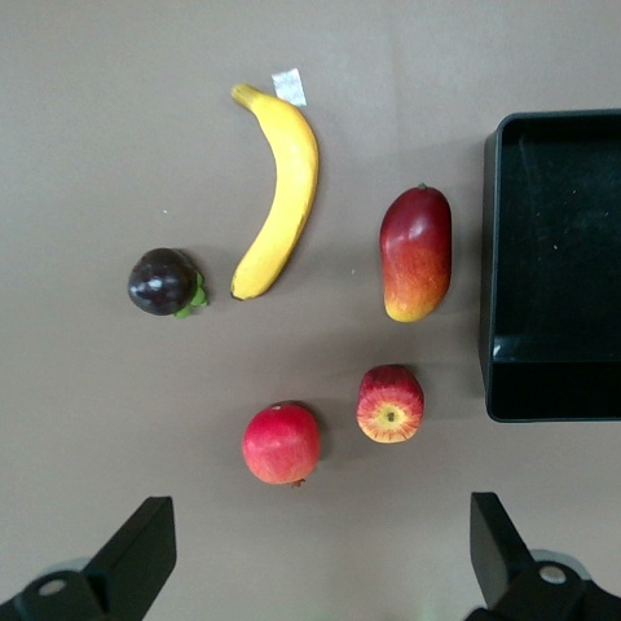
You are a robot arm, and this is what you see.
### Measuring x from the photo's centre, increasing to the left, is the elongated red-and-yellow fruit near (415, 252)'s horizontal error positive or negative?
Negative

### If someone said the banana is to the right of the elongated red-and-yellow fruit near (415, 252) in this photo, would they be right?
No

### Camera's view: is rightward or leftward the way to push the banana so it ends up touching the apple?
Rightward

### Treated as a south-up map, would the dark purple fruit near (167, 282) lie to the north of the banana?
Yes

